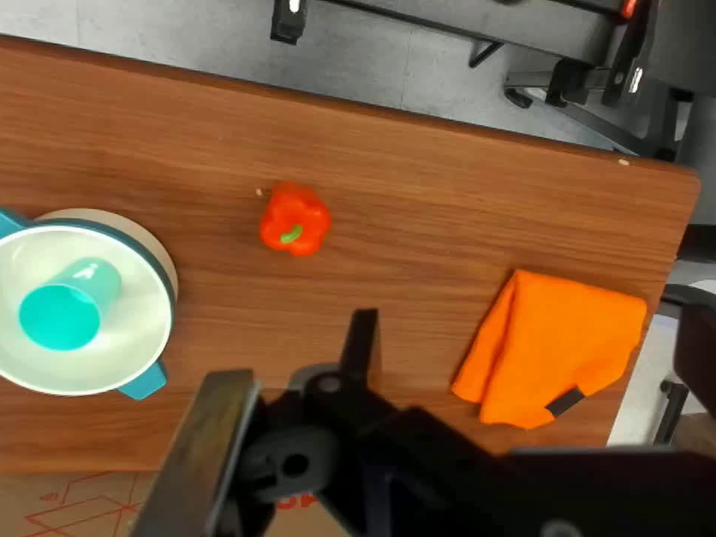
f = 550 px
Query: which one is more distant the folded orange cloth at column 567, row 336 or the teal cup at column 68, row 306
Result: the folded orange cloth
Query: Say the depth of the red pepper at column 294, row 221.
Result: about 37.7 cm
Query: Determine whether the red pepper at column 294, row 221 is narrower than 2.2 cm. Reply YES or NO.
Result: NO
Query: what depth is the white dish at column 134, row 336 at
Result: about 41.2 cm
Query: Depth estimate for the brown wooden table at column 403, row 195, please.
Result: about 44.8 cm
